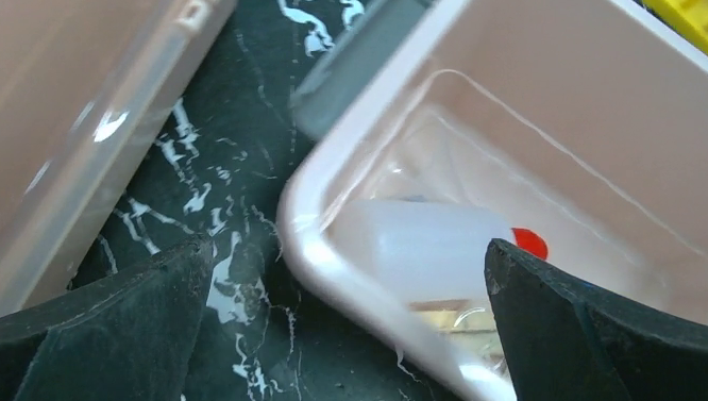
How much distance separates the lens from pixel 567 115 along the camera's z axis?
0.294 metres

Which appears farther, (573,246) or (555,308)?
(573,246)

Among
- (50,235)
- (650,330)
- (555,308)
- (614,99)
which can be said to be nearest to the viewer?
(650,330)

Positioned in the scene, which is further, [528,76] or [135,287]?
[528,76]

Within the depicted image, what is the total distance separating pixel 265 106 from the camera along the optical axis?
0.328m

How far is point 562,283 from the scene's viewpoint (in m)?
0.103

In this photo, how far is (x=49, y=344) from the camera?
0.235ft

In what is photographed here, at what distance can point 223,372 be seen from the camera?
273mm

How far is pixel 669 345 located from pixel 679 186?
27.5cm

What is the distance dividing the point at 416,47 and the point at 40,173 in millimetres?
157

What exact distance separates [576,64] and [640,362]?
23.8cm

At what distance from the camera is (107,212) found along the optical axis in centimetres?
25.5

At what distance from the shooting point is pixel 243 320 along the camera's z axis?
0.284 metres

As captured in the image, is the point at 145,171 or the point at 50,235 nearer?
the point at 50,235

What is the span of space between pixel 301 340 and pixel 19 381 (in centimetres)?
23.2

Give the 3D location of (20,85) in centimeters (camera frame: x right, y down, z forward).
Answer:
(-10.4, -3.6, 14.2)

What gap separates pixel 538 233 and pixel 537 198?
2.7 centimetres

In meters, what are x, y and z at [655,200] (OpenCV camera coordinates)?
(0.202, 0.000, 0.305)

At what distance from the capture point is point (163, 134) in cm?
30.4

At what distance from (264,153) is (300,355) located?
0.135 m

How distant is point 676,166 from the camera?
0.279 m

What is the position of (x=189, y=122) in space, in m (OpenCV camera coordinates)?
(-0.112, -0.053, 0.311)

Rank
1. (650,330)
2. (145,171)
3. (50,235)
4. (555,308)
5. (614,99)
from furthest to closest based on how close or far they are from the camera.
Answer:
(145,171) > (614,99) > (50,235) > (555,308) > (650,330)
